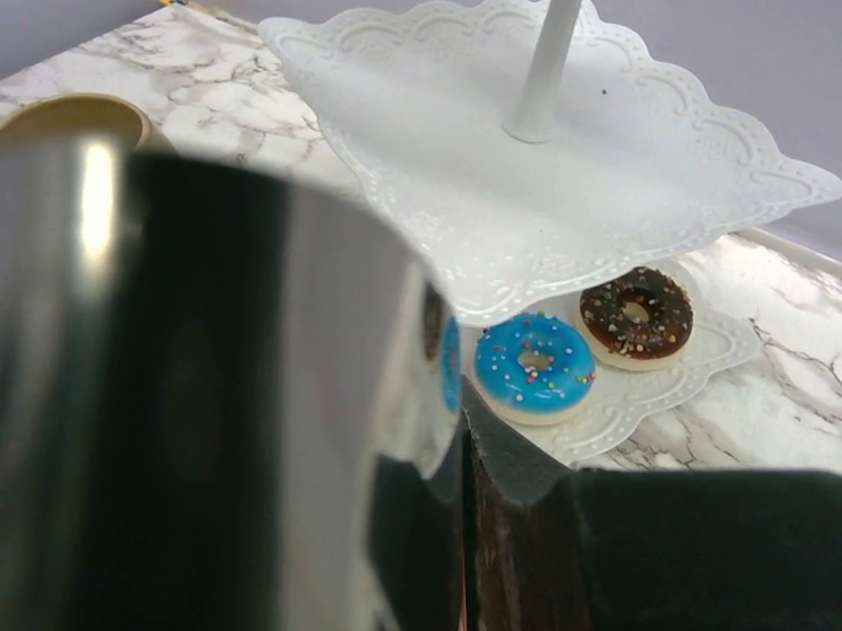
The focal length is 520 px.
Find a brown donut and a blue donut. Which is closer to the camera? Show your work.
Brown donut: pixel (638, 314), depth ~ 31.1 cm
Blue donut: pixel (547, 384), depth ~ 27.5 cm
Depths: 27.5 < 31.1
Closer to the camera: blue donut
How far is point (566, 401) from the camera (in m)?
0.273
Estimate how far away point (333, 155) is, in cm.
42.5
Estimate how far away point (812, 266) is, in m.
0.381
